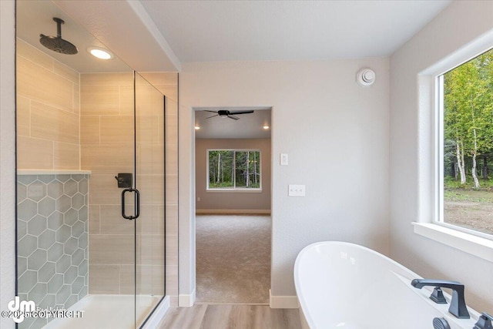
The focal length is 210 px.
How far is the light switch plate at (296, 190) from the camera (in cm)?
217.4
